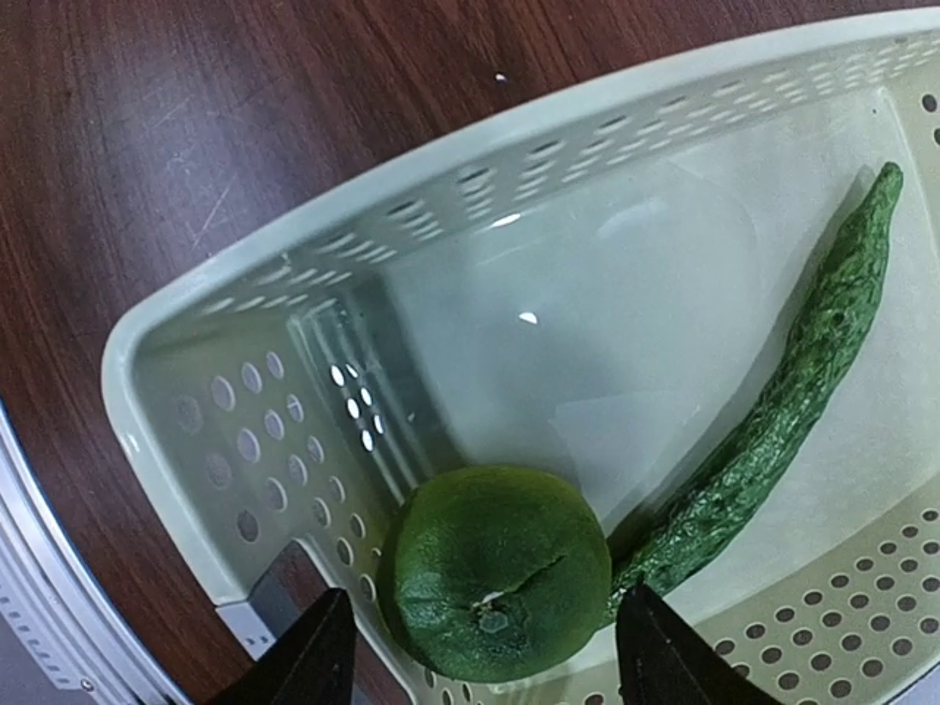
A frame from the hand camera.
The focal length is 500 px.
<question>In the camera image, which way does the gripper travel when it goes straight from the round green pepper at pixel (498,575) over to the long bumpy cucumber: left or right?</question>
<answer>right</answer>
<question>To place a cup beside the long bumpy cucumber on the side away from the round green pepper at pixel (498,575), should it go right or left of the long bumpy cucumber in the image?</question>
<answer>right</answer>
